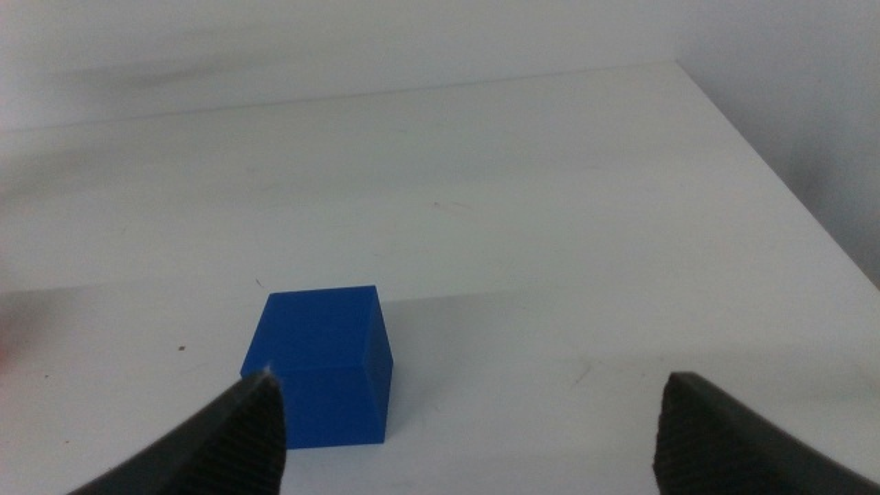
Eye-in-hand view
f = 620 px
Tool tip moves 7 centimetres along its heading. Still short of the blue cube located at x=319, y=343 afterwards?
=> Yep
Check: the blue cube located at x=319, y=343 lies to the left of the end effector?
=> Yep
